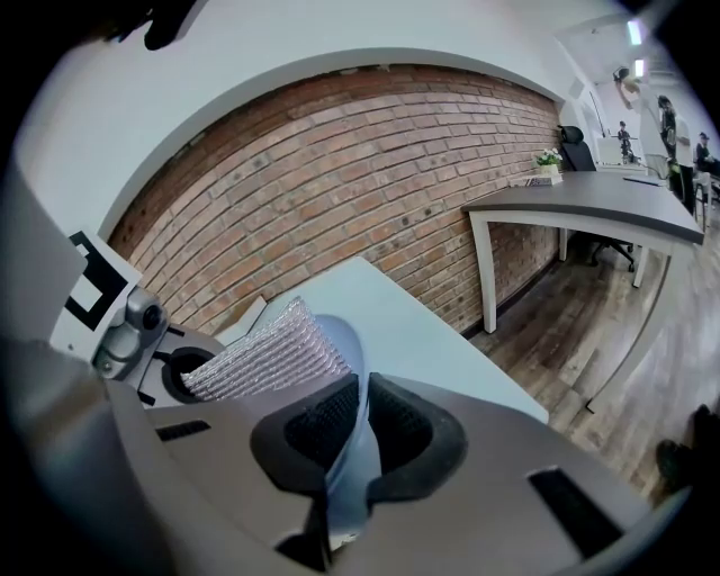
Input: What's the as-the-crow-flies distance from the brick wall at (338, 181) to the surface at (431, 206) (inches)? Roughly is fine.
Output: 15 in
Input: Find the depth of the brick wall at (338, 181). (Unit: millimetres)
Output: 527 mm
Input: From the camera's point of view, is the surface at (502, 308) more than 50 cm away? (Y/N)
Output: Y
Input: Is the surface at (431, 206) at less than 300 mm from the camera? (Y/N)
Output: N
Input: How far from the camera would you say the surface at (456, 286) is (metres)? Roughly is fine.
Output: 0.78 m
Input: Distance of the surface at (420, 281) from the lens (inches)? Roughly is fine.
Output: 29 in
